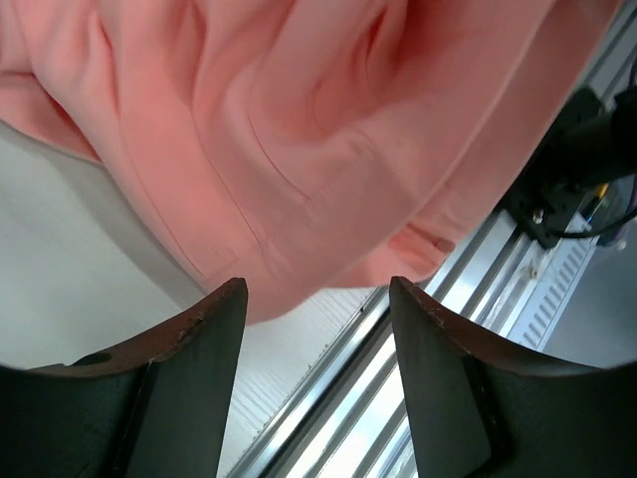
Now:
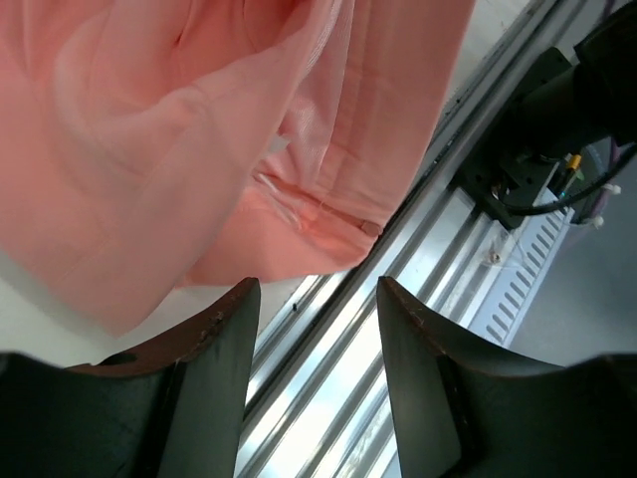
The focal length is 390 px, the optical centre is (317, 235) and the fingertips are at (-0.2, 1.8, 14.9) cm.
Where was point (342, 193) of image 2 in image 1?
[429, 215]
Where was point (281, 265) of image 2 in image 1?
[378, 272]
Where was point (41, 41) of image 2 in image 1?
[206, 79]
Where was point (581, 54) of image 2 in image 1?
[622, 104]
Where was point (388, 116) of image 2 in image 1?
[482, 158]
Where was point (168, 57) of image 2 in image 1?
[314, 102]
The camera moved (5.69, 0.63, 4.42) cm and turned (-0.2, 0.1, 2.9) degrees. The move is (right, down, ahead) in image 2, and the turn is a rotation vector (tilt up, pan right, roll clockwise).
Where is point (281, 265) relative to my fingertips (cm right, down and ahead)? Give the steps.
Same point in image 1: (378, 272)
Lens distortion: small
With the camera's turn undone = (378, 272) rotated by (0.2, -0.1, -2.9) degrees = (379, 268)
Parallax in x = 379 - 281 = 98 px
Pixels from centre = 379 - 317 = 62 px
Depth = (focal length * move right - pixels from centre * move ahead) / parallax = (390 * 5.69 - 62 * 4.42) / 98 = (2219.1 - 274.04) / 98 = 1945.06 / 98 = 19.8 cm
Right of the camera = (x - centre x) * depth / focal length = (281 - 317) * 19.8 / 390 = -1.8 cm
Down from the camera = (y - centre y) * depth / focal length = (265 - 235) * 19.8 / 390 = 1.5 cm
Offset = (right, down, depth) - fingertips = (-1.8, 1.5, 19.8) - (-0.2, 1.8, 14.9) = (-1.6, -0.3, 4.9) cm
Between the fingers? no
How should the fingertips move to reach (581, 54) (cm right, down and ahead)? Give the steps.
Same point in image 1: (622, 104)
Lens distortion: small
With the camera's turn undone = (622, 104) rotated by (0.2, -0.1, -2.9) degrees = (614, 87)
Parallax in x = 614 - 581 = 33 px
Pixels from centre = 614 - 317 = 297 px
Depth = (focal length * move right - pixels from centre * move ahead) / parallax = (390 * 5.69 - 297 * 4.42) / 33 = (2219.1 - 1312.74) / 33 = 906.36 / 33 = 27.5 cm
Right of the camera ~ 18.8 cm
Down from the camera ~ -12.9 cm
Offset = (right, down, depth) - fingertips = (18.8, -12.9, 27.5) - (-0.2, 1.8, 14.9) = (19.0, -14.7, 12.6) cm
Between the fingers? no
